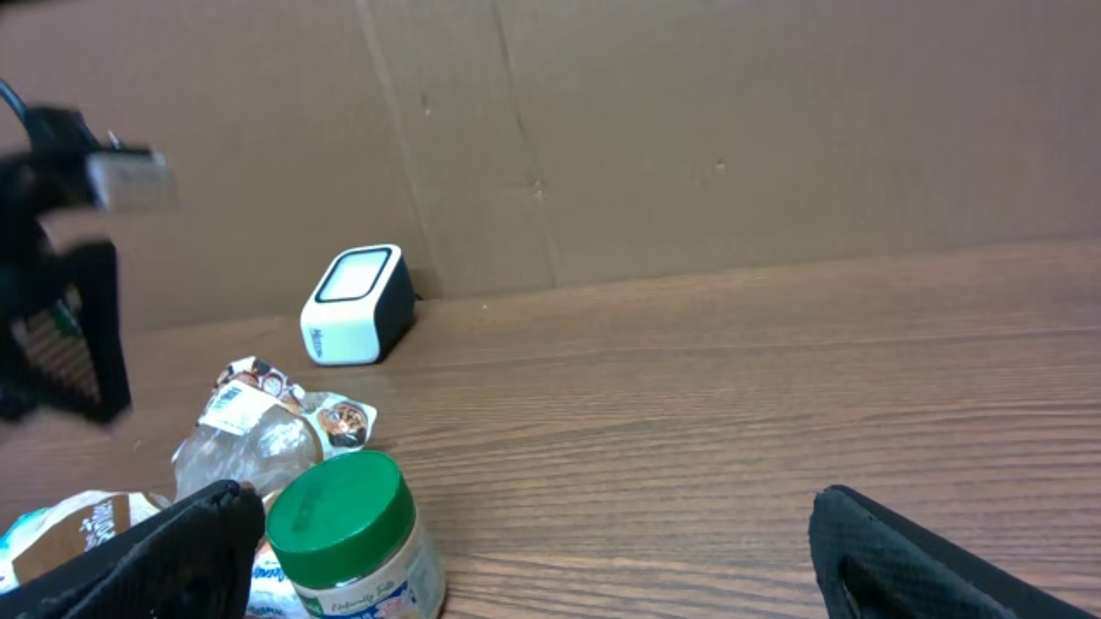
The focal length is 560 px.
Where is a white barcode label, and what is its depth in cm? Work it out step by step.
Location: (243, 403)
Edges: (230, 433), (251, 386)
Apparent size = sqrt((251 - 230)^2 + (433 - 386)^2) = 51 px
Real size ≈ 4.0 cm
Depth = focal length * real size / apparent size = 560 * 4.0 / 51 = 43.9 cm
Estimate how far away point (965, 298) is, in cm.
46.3
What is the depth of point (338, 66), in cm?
60.4
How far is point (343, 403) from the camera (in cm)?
43.4
